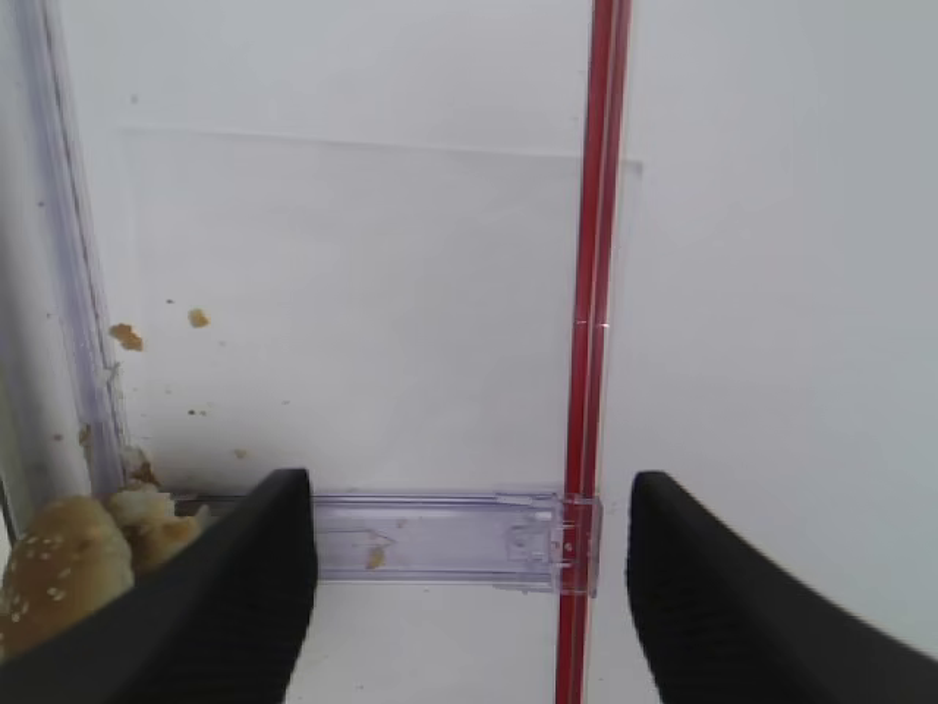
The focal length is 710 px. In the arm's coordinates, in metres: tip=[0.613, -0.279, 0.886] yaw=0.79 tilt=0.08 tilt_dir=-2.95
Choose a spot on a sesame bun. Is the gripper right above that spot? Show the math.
Sesame bun: at (69, 563)
Going straight down, the gripper lands at: (492, 313)
Offset right in the image ≈ -0.098 m
Offset up in the image ≈ -0.039 m
Image right, in the arm's axes = (cos(yaw), sin(yaw)) = (cos(0.79), sin(0.79)) = (0.704, 0.710)
Image up, in the arm's axes = (-sin(yaw), cos(yaw)) = (-0.710, 0.704)
Move = offset right × image right + offset up × image up = -0.098 × (0.704, 0.710) + (-0.039) × (-0.710, 0.704) = (-0.041, -0.097) m
New position = tip + move = (0.613, -0.279) + (-0.041, -0.097) = (0.572, -0.376) m
Length of the move = √((-0.041)² + (-0.097)²) = 0.105 m
Lined up (within 0.02 m)? 0.105 ≥ 0.02, so no
